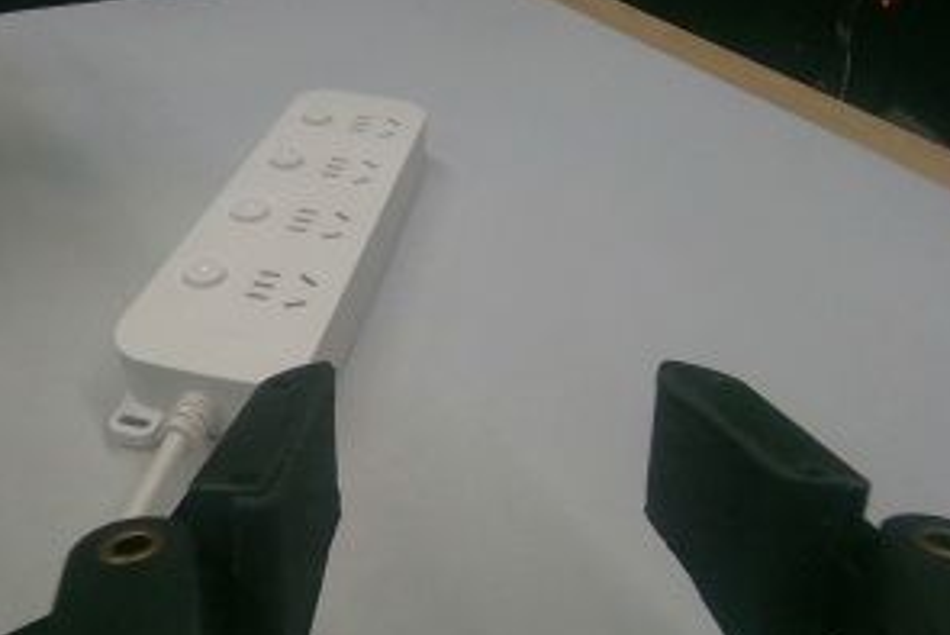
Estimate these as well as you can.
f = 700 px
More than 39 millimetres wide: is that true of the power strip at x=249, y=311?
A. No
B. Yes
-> B. Yes
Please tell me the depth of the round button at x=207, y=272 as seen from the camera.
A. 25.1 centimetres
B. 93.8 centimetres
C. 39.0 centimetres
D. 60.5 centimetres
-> A. 25.1 centimetres
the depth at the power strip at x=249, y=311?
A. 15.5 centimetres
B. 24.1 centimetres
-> B. 24.1 centimetres
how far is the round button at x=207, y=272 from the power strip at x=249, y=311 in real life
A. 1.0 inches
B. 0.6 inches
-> A. 1.0 inches
